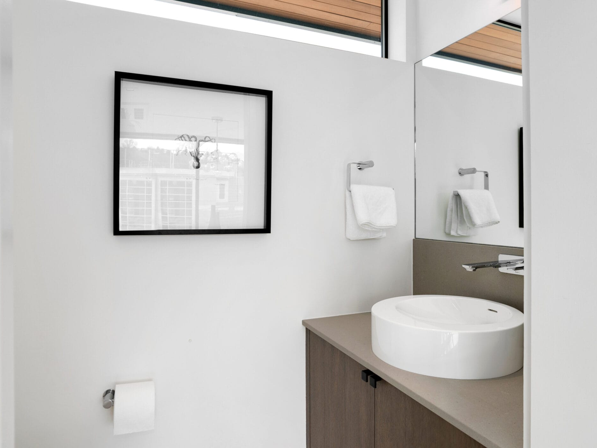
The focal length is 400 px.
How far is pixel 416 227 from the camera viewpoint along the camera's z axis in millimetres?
1732

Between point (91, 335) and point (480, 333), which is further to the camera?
point (91, 335)

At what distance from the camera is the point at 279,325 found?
1511 millimetres

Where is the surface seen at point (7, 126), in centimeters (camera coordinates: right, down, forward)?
(-29, -10, 43)

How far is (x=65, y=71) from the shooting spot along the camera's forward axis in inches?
49.8

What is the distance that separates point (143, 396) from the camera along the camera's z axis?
126cm

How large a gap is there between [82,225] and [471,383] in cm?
121

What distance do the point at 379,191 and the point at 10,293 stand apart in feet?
4.43

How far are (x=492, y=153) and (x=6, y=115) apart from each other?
4.60 feet

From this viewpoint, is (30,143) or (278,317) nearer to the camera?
(30,143)

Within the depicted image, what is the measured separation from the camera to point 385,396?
1.11 m

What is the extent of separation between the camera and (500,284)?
1.33m

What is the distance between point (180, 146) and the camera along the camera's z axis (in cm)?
136

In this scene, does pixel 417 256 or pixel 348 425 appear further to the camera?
pixel 417 256

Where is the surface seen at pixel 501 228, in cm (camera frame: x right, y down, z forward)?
(72, 2, 137)

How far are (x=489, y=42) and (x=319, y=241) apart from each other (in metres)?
0.95

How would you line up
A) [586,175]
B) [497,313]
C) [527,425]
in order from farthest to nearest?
[497,313] > [527,425] > [586,175]

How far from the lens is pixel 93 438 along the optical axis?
1.32 meters

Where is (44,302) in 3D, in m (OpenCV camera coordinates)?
(-0.76, 0.24, 1.26)

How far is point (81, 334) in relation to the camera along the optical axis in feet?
4.25

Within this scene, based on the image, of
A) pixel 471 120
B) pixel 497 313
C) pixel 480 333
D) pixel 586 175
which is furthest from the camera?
pixel 471 120

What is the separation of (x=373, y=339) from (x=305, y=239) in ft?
1.66

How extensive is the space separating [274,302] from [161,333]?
40 cm
